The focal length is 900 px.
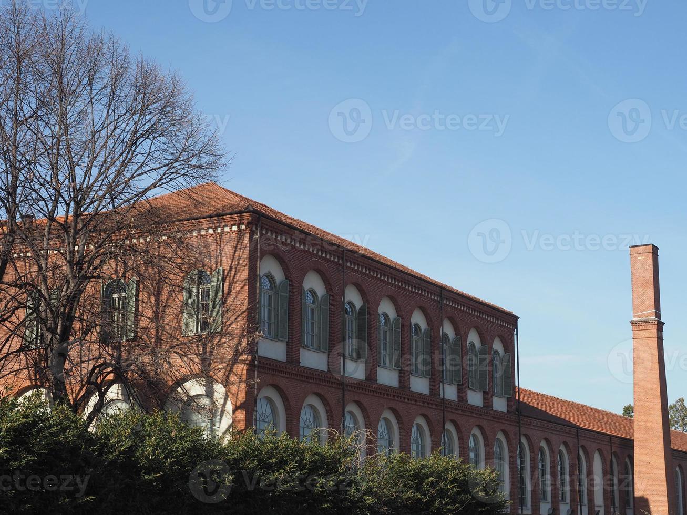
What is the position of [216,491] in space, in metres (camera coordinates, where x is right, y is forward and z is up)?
(-2.60, 18.36, -4.77)

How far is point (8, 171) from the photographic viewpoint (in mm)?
21359

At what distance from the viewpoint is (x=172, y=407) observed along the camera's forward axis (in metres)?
23.8

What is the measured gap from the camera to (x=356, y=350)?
94.0 feet

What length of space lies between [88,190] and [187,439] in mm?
7356

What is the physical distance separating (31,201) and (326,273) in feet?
30.3

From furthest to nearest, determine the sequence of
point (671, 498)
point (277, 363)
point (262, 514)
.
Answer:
point (671, 498) > point (277, 363) > point (262, 514)

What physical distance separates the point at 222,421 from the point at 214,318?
268 centimetres

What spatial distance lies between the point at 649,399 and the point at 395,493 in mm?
25820

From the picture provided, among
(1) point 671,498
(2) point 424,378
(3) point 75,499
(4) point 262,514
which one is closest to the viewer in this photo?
(3) point 75,499

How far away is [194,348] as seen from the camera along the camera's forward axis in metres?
22.8

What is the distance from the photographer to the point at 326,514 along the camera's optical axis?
831 inches

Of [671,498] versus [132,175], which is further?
[671,498]

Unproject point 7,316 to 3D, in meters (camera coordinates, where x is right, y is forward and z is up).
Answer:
(-8.21, 21.95, -1.44)

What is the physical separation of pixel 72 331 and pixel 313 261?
745 centimetres

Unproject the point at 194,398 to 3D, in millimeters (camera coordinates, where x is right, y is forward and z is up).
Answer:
(-3827, 23141, -3631)

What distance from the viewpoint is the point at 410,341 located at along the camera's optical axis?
105ft

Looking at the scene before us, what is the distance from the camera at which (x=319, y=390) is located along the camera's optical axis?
26219 millimetres

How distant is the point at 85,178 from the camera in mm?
22203

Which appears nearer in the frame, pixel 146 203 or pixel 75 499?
pixel 75 499

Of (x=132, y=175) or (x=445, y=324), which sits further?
(x=445, y=324)

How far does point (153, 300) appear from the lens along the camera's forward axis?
24609mm

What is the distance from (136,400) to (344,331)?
8.07m
